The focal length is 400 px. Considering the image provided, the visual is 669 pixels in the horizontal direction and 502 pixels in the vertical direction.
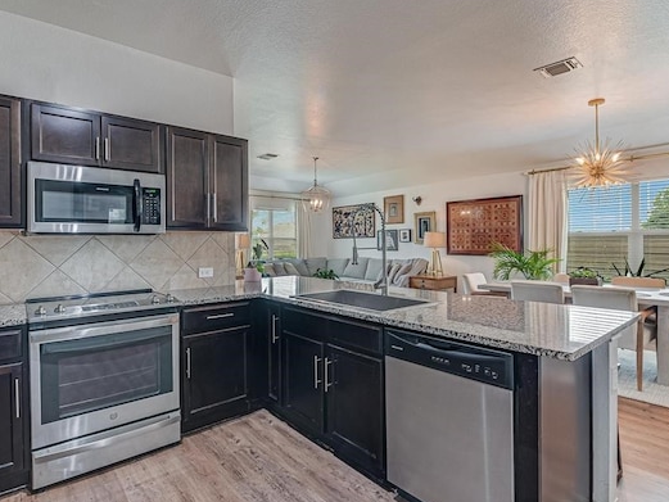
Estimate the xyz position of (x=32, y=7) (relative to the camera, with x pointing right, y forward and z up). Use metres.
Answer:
(-1.72, 2.17, 1.39)

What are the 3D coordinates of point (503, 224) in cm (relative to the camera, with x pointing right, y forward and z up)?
(268, 643, 43)

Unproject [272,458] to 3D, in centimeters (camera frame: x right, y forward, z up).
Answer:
(-37, 241, -125)

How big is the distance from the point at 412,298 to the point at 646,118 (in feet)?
12.0

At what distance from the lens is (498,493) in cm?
159

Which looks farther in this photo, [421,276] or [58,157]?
[421,276]

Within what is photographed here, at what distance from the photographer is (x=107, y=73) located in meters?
2.64

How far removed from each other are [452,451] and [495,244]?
5228mm

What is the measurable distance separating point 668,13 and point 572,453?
7.98 ft

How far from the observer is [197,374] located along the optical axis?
2.65 metres

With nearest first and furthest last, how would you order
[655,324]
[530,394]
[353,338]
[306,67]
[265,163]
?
[530,394] < [353,338] < [306,67] < [655,324] < [265,163]

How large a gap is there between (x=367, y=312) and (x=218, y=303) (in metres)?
1.15

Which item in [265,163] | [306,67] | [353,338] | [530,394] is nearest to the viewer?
[530,394]

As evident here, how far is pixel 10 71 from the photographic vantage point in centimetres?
230

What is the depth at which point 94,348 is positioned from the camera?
2200 millimetres

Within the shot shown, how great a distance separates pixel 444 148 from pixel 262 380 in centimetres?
411

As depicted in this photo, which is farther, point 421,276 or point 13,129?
point 421,276

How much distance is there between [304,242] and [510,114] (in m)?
5.77

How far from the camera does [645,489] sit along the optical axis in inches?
85.2

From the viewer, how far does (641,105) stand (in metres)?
3.88

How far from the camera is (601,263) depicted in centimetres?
563

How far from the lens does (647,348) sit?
3.77 meters
